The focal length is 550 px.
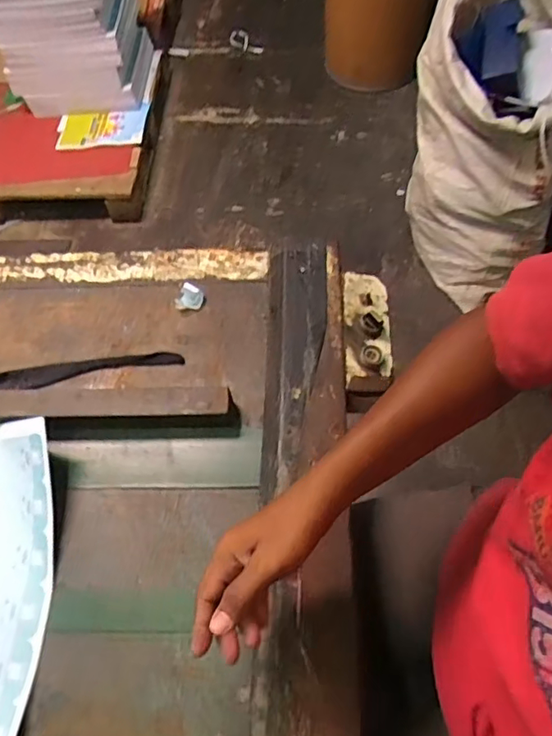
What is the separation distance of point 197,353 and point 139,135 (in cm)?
154.0

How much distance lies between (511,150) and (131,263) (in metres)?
1.04

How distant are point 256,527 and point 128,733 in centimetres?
26.9

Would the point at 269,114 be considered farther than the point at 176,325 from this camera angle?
Yes

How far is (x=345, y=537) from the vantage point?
0.57 metres

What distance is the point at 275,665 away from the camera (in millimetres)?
534

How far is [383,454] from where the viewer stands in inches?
18.77

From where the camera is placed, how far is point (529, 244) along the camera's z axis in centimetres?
153.9

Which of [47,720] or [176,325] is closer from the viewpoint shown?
[47,720]

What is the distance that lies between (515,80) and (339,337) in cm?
108.7

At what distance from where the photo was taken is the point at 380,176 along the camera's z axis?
6.353 ft

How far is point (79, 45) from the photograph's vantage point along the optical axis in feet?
5.98

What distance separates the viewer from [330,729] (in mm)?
507

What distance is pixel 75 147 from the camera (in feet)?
6.59

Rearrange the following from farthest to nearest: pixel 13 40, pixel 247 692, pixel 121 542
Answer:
pixel 13 40 > pixel 121 542 > pixel 247 692

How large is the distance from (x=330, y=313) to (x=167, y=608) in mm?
403

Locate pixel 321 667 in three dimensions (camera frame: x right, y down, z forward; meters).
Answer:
(0.045, 0.290, 0.531)

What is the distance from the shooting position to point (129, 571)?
0.59 meters

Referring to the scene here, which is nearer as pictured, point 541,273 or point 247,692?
point 541,273

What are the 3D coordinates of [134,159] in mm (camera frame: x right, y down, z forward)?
(-513, -757, 2044)

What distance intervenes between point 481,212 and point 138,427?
3.907 ft

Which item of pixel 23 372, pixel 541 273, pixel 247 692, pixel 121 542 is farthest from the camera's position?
pixel 23 372

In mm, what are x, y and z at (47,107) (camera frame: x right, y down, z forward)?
(-839, -956, 2072)
